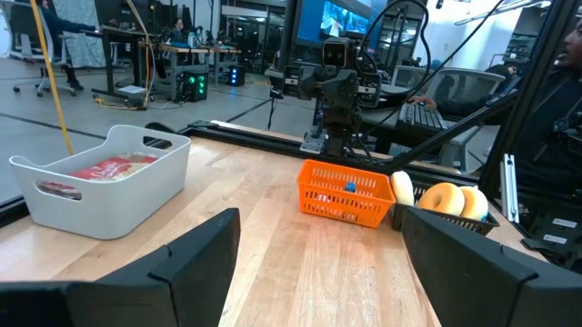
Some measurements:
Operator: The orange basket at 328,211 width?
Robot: 14.7 centimetres
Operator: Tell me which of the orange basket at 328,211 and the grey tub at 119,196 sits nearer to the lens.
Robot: the grey tub
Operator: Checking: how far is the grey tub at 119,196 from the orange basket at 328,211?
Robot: 29.0 centimetres
